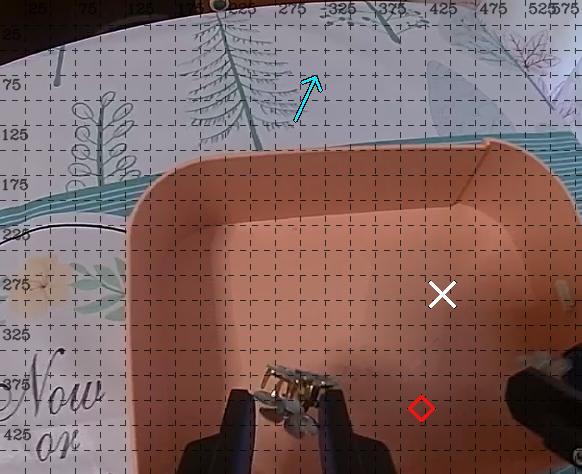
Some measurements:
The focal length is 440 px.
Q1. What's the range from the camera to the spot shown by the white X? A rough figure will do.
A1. 19 cm

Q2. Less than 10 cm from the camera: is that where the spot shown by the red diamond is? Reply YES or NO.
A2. NO

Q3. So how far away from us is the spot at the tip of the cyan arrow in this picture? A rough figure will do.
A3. 25 cm

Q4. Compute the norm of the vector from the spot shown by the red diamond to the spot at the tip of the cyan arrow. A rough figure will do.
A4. 19 cm

